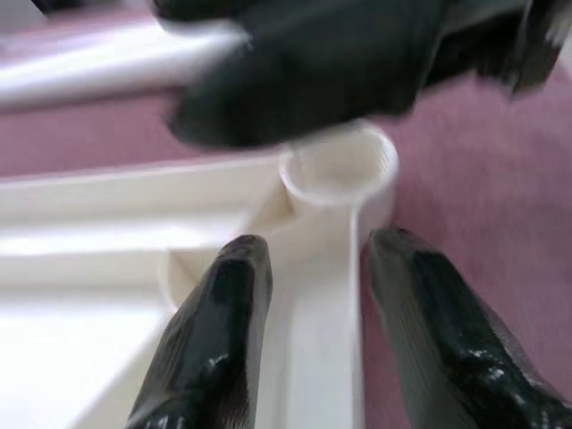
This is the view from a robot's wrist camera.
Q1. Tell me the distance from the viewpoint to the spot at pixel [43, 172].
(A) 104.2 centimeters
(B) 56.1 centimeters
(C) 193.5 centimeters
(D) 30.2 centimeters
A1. (D)

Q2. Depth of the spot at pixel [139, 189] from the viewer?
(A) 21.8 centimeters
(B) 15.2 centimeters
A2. (A)

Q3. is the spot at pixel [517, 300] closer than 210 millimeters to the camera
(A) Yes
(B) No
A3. (A)

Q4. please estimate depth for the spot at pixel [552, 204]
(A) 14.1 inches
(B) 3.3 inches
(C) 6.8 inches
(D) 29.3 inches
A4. (C)

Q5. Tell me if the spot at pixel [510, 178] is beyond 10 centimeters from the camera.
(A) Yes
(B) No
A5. (A)

